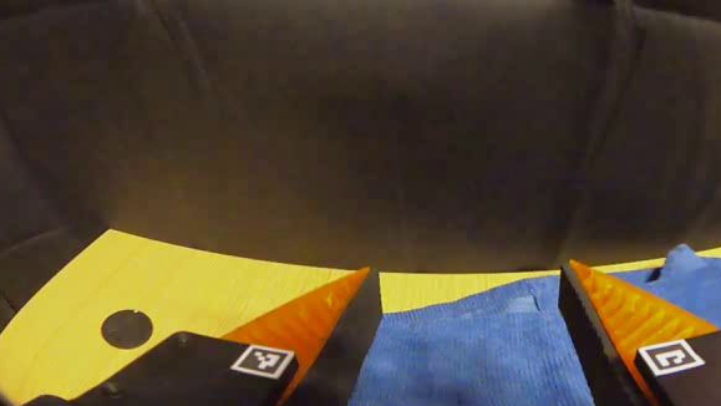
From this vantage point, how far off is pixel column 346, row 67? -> Roughly 23.6 cm
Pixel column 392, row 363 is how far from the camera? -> Roughly 25.5 cm
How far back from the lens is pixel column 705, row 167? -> Roughly 22.9 cm
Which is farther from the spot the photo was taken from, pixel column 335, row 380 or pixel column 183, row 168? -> Pixel column 183, row 168
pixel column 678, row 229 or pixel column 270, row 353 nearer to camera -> Pixel column 270, row 353
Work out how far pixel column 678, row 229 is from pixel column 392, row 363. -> Roughly 27.3 cm
